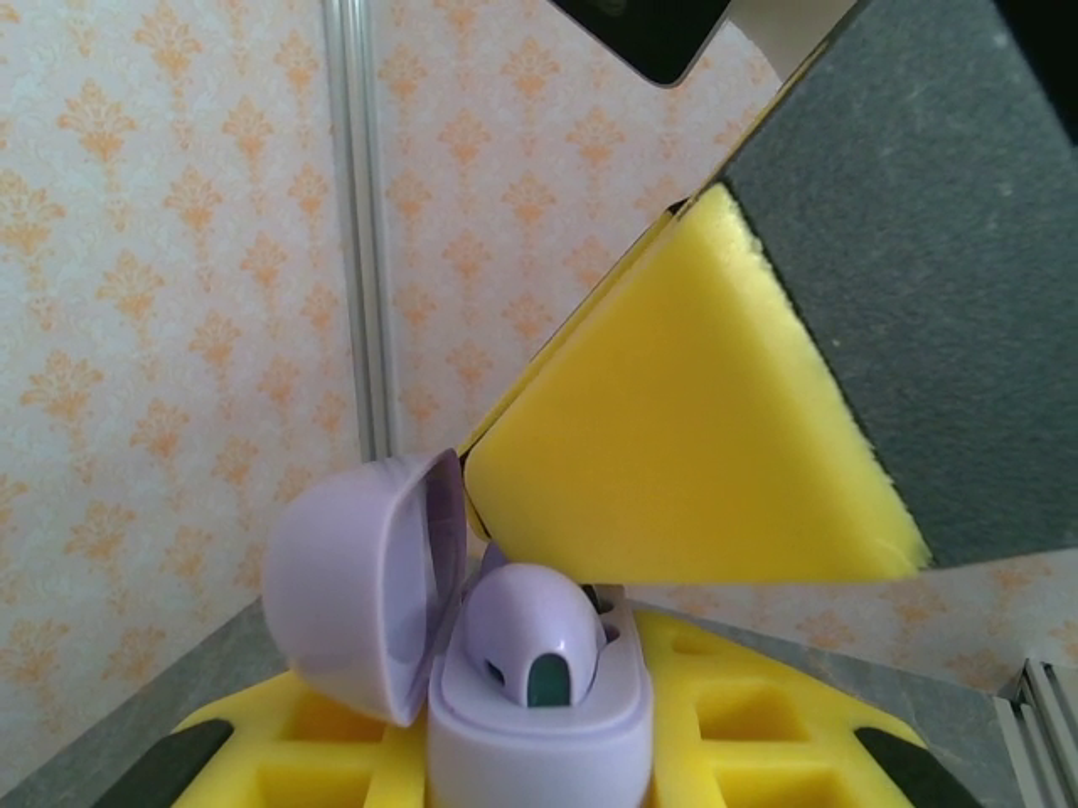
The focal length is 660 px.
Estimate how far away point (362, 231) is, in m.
0.737
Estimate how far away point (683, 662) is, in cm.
7.2
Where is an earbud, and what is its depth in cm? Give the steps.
Location: (533, 630)
Endpoints: (533, 566), (533, 706)
Apparent span = 706 - 566 = 140 px
True span: about 1.2 cm
Depth = focal length * true span / apparent span = 660 * 1.2 / 140 = 5.7 cm
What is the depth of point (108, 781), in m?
0.500
